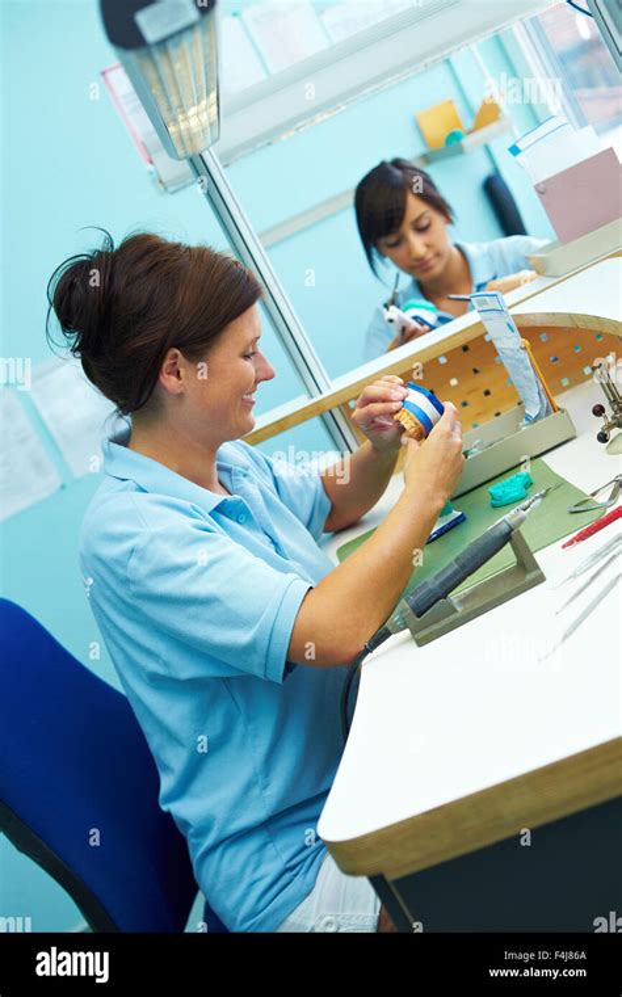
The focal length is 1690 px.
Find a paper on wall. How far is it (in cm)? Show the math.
Location: (72, 413)
Opposite edges: (53, 361), (93, 470)
Size in the image = √((93 - 53)² + (470 - 361)²) = 116 px
Physical size ≈ 21.6 cm
Distance from the camera = focal length · physical size / size in the image = 1690 · 21.6 / 116 = 314.7 cm
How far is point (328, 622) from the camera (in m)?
1.595
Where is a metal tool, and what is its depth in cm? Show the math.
Location: (478, 597)
Opposite edges: (394, 632), (560, 483)
Size in the image = √((560 - 394)² + (632 - 483)²) = 223 px
Physical size ≈ 20.8 cm
Distance from the camera = focal length · physical size / size in the image = 1690 · 20.8 / 223 = 157.6 cm
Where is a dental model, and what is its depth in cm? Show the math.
Location: (419, 411)
Opposite edges: (417, 440), (419, 386)
Size in the image = √((419 - 417)² + (440 - 386)²) = 54 px
Physical size ≈ 5.9 cm
Distance from the camera = focal length · physical size / size in the image = 1690 · 5.9 / 54 = 184.6 cm
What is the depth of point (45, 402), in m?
3.116
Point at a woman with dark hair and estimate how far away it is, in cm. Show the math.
Location: (232, 569)
Opposite edges: (175, 244), (301, 926)
Size in the image = √((301 - 175)² + (926 - 244)²) = 694 px
Physical size ≈ 69.9 cm
Distance from the camera = focal length · physical size / size in the image = 1690 · 69.9 / 694 = 170.2 cm
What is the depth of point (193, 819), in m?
1.678
